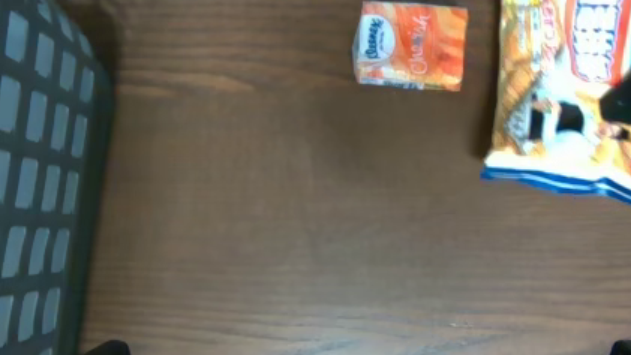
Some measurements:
Query: depth of the small orange packet
(A) 16.0 centimetres
(B) 32.8 centimetres
Result: B
Query: The small orange packet: how wide?
(A) 7.3 centimetres
(B) 16.9 centimetres
(C) 25.8 centimetres
(D) 11.1 centimetres
Result: A
